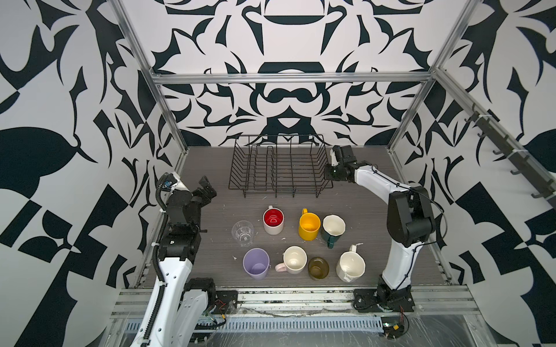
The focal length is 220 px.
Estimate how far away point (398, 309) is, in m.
0.720
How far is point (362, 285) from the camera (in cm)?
79.1
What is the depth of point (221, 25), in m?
0.812
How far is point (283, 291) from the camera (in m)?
0.786
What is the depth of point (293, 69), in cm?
94.3
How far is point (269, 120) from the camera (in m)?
1.147
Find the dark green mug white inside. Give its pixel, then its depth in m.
(334, 225), 0.854 m
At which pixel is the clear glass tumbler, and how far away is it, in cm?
(242, 232), 91.0 cm
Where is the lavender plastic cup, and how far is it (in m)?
(256, 262), 0.836 m
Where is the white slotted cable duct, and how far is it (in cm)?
(314, 324), 71.6 cm
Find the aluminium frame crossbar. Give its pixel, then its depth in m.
(155, 78), 0.948 m
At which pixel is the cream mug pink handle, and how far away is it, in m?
(294, 258), 0.838 m
